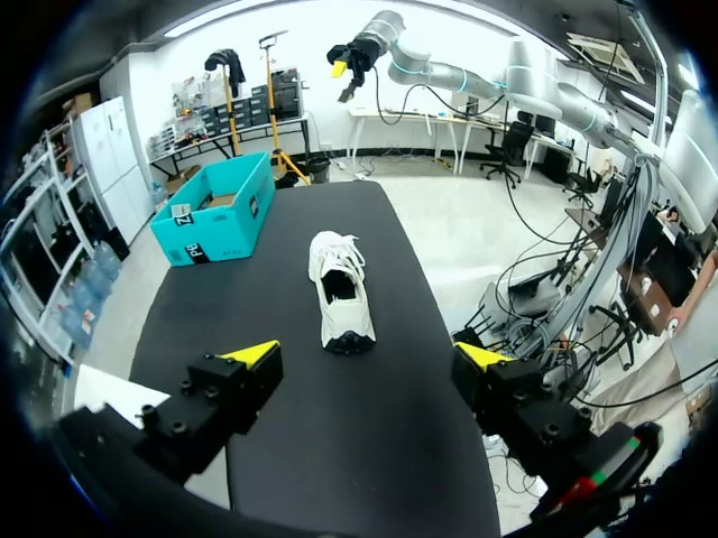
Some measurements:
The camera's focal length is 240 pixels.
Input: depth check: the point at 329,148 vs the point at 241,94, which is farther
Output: the point at 329,148
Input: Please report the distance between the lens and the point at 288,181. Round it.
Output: 2.5 m
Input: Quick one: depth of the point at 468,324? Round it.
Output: 1.1 m
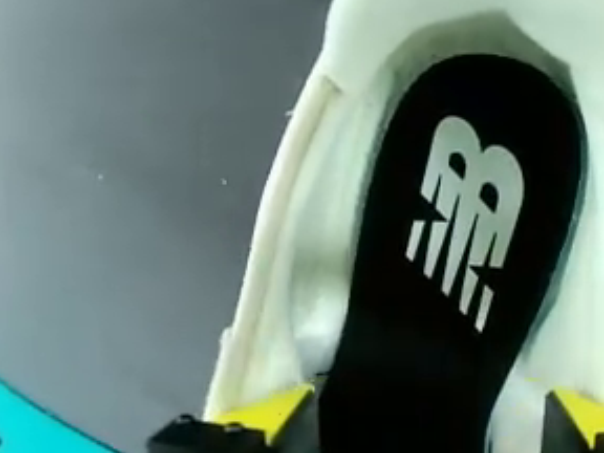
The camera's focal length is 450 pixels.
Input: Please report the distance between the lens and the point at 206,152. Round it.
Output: 0.2 m
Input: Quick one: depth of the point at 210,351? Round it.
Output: 0.2 m
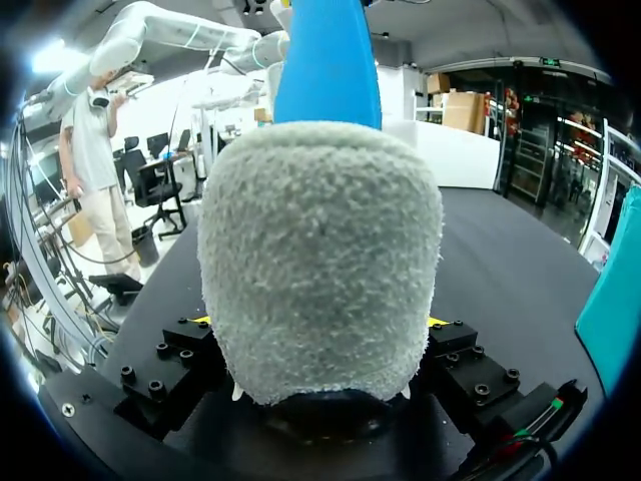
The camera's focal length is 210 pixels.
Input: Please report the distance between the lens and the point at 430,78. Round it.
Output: 3.3 m
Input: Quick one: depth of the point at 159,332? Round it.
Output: 0.1 m
